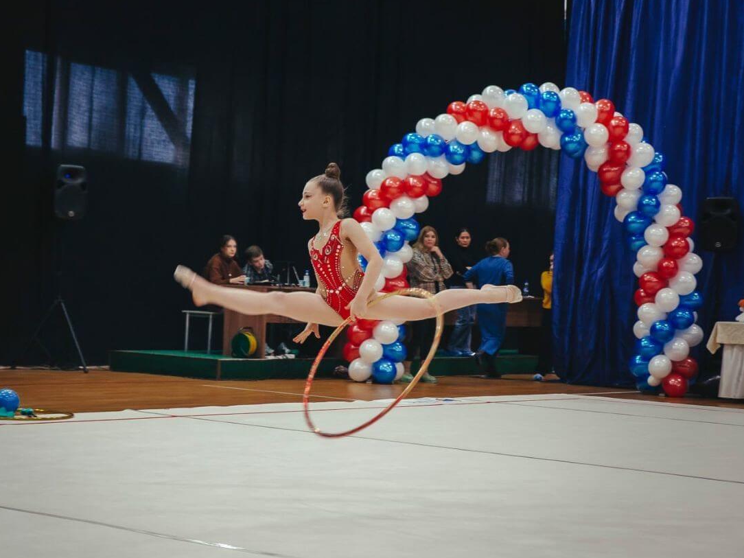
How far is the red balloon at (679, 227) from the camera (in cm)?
943.8
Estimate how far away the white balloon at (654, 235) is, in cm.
943.8
